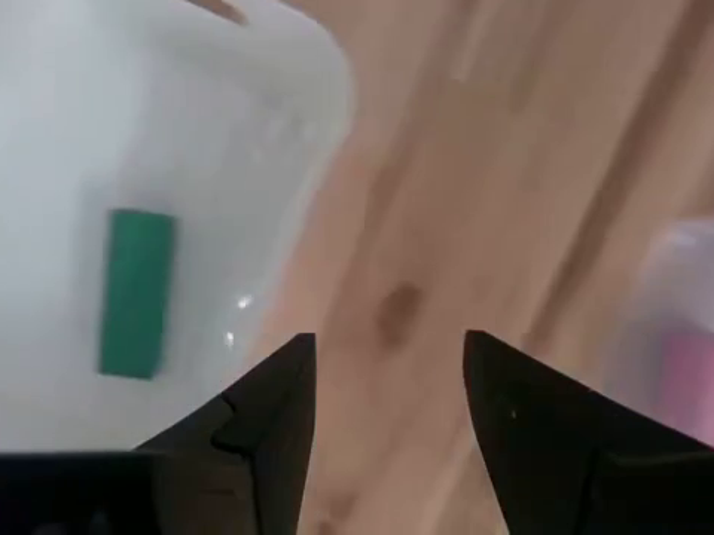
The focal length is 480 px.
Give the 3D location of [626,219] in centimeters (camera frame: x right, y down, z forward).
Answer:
(13.0, -2.3, 23.3)

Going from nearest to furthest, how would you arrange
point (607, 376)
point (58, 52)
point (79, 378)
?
point (58, 52)
point (79, 378)
point (607, 376)

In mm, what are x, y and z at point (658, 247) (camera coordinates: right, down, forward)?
(148, -10, 237)

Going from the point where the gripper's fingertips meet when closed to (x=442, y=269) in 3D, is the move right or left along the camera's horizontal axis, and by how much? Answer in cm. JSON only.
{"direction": "right", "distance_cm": 3.2}

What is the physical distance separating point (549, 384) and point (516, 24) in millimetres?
192

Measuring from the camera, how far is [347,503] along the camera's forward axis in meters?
0.24

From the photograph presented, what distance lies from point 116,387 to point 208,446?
19.2 centimetres

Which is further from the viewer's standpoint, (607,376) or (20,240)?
(607,376)

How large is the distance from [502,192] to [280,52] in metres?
0.12

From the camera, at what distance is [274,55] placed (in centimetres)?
20.9

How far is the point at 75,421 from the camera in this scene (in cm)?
22.2

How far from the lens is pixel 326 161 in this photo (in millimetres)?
218

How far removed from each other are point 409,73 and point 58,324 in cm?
19.5

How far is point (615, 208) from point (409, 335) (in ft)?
0.38

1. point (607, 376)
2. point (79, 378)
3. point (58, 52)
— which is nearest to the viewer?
point (58, 52)

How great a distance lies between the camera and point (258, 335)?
0.23 meters

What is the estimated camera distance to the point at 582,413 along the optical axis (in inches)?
2.65

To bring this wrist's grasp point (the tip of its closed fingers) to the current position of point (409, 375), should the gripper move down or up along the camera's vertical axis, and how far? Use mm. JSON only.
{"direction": "down", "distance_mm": 34}

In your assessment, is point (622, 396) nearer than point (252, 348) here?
No

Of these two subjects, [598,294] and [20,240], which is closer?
[20,240]

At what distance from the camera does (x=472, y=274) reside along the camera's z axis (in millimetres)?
231

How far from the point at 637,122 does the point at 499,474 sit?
0.20 metres

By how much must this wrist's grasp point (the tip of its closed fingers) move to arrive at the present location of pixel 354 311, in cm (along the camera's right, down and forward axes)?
(-1.0, 0.2, 12.0)

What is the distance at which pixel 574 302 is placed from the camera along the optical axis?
23.7 centimetres

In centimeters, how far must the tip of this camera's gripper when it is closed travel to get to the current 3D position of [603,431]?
5.2

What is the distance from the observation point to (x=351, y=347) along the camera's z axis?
0.759 ft

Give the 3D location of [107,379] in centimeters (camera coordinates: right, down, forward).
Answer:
(-11.6, 5.2, 22.1)
